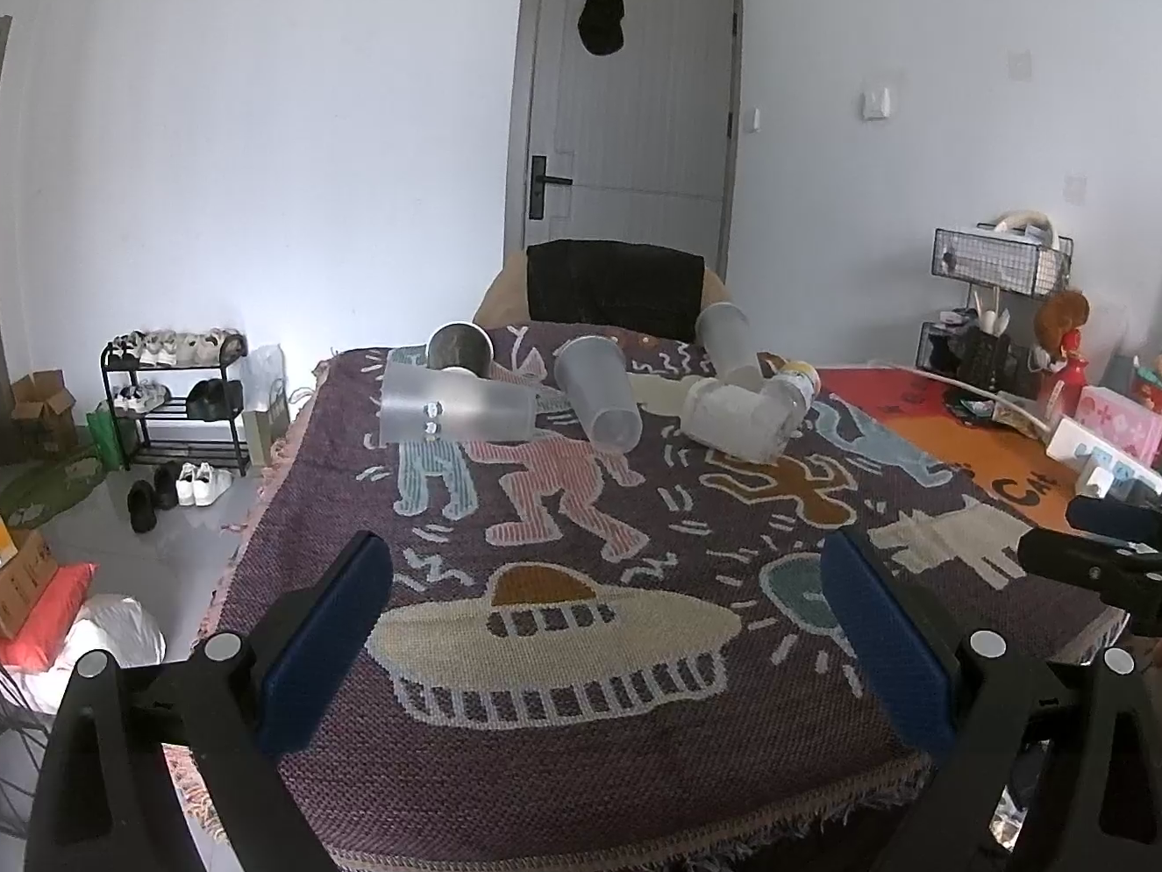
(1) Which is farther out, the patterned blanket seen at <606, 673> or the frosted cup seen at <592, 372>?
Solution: Looks like the frosted cup.
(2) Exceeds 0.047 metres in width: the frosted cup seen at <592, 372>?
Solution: yep
